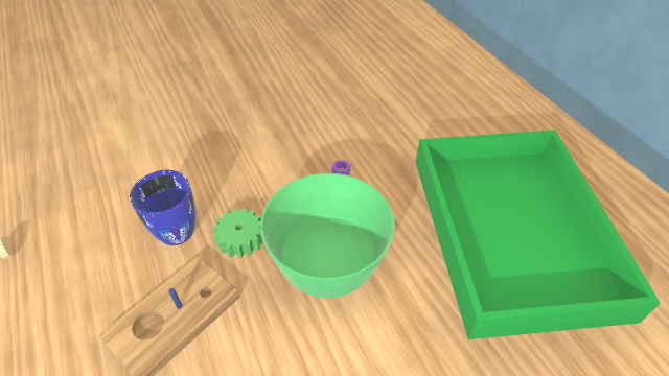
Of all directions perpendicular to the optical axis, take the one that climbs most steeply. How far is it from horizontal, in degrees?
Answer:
42 deg.
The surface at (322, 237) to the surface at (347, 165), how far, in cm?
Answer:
8.5 cm.
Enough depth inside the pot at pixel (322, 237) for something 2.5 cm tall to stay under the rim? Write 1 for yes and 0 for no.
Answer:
1
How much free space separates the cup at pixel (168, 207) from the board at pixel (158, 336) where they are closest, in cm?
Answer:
2.3 cm.
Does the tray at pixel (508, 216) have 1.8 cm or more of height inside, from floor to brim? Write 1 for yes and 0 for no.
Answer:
1
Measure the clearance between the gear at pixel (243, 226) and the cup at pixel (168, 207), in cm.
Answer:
1.7 cm.
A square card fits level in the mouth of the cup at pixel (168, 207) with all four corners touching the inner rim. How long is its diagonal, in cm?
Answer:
4.4 cm.
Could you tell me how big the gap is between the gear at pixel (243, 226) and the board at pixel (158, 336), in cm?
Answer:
1.8 cm.
